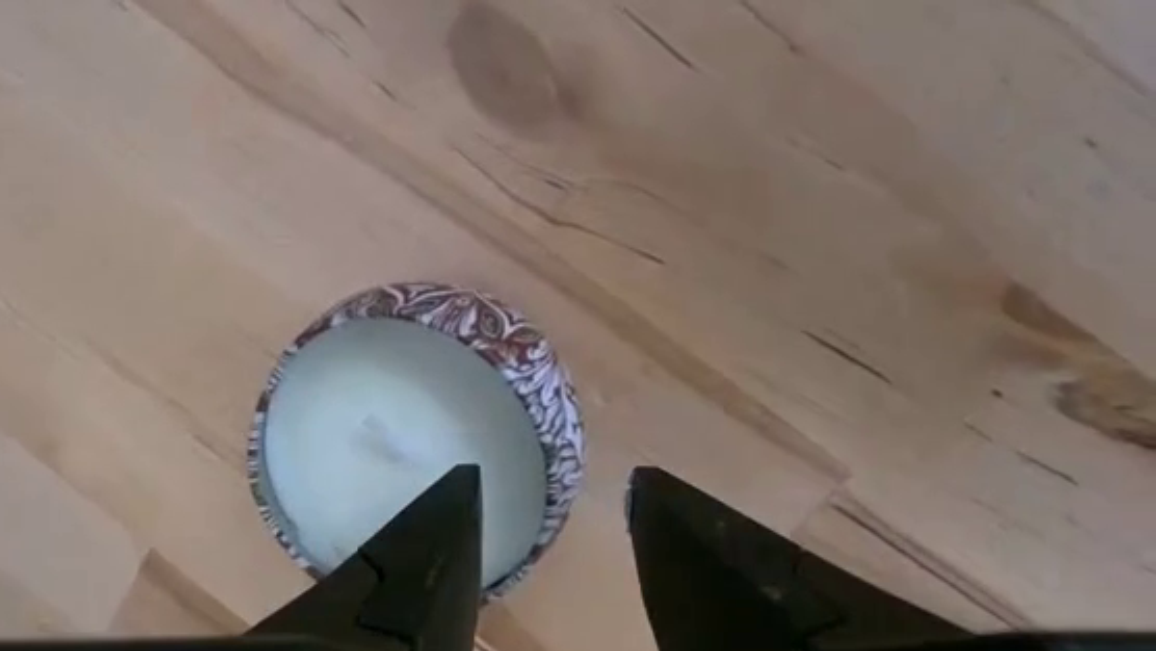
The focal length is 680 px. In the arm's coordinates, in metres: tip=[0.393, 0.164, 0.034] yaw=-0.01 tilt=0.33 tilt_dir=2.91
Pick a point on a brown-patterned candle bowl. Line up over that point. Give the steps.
Brown-patterned candle bowl: pixel (418, 435)
Going straight down, the gripper lands at: (588, 459)
Error right in the image: about -0.029 m
Error up in the image: about 0.004 m
Image right, in the arm's axes = (cos(yaw), sin(yaw)) = (cos(-0.01), sin(-0.01)) = (1.000, -0.010)
Image up, in the arm's axes = (-sin(yaw), cos(yaw)) = (0.010, 1.000)
Move = error right * image right + error up * image up = -0.029 * (1.000, -0.010) + 0.004 * (0.010, 1.000) = (-0.029, 0.004) m
Goal = tip + move = (0.393, 0.164) + (-0.029, 0.004) = (0.364, 0.168) m
Distance to move = sqrt((-0.029)^2 + 0.004^2) = 0.029 m
Lined up before moving (within 0.02 m)? 0.029 >= 0.02, so no
